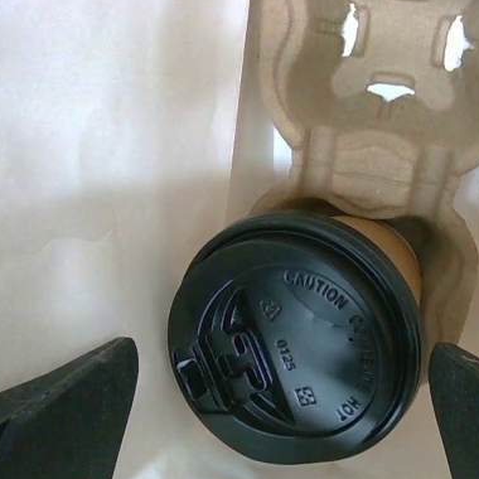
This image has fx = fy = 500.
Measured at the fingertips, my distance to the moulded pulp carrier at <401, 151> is 2.9 inches.
